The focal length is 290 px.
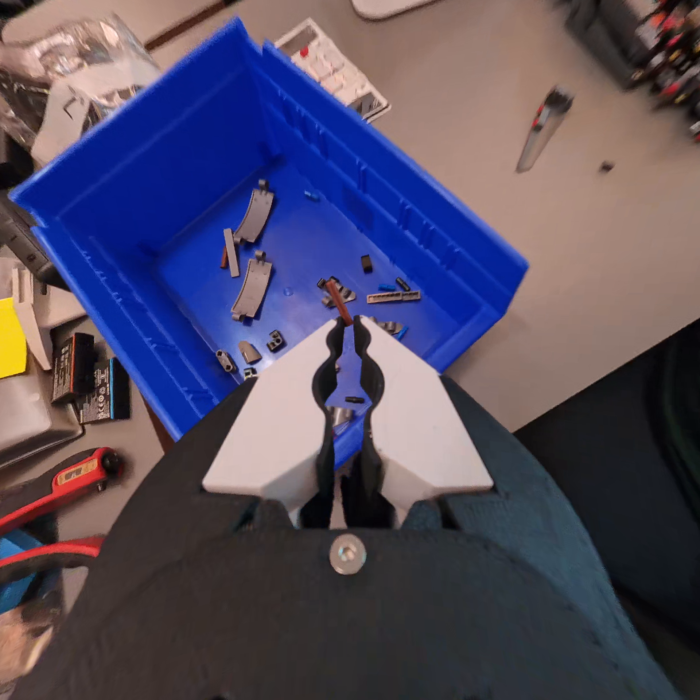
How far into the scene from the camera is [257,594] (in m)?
0.045

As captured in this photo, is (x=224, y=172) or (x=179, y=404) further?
(x=224, y=172)

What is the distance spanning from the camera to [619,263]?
0.261 metres

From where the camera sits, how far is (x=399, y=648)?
40 mm

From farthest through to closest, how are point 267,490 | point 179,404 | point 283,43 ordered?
1. point 283,43
2. point 179,404
3. point 267,490

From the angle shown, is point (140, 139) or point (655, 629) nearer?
point (140, 139)

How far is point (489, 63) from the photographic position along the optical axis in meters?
0.312

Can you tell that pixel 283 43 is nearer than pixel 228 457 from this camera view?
No

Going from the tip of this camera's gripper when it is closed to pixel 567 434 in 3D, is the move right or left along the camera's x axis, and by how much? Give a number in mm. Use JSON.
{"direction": "right", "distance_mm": 231}

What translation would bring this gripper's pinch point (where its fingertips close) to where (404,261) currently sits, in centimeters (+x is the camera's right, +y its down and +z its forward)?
(4.8, -6.3, 10.9)

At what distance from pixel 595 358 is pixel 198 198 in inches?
15.51

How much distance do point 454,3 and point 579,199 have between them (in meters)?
0.273

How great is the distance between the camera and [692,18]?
254mm

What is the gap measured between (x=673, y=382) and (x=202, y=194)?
494 millimetres

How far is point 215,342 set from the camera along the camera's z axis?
0.279 metres

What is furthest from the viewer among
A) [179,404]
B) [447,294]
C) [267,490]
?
[447,294]

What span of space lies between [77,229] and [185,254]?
8.1cm

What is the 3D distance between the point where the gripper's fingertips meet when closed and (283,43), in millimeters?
398

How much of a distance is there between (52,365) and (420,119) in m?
0.436

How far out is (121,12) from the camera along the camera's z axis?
378 millimetres

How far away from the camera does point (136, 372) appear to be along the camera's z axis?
175 mm

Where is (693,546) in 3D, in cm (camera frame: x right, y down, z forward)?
(31.6, 18.1, 27.1)

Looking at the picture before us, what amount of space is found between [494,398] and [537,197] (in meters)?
0.197

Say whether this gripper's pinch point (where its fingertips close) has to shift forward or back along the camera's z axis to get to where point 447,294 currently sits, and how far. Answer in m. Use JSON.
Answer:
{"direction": "forward", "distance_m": 0.089}

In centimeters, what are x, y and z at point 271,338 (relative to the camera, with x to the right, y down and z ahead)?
(-7.2, -1.1, 26.9)

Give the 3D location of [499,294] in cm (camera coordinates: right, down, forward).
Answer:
(10.0, -3.7, 19.5)

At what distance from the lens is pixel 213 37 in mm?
216
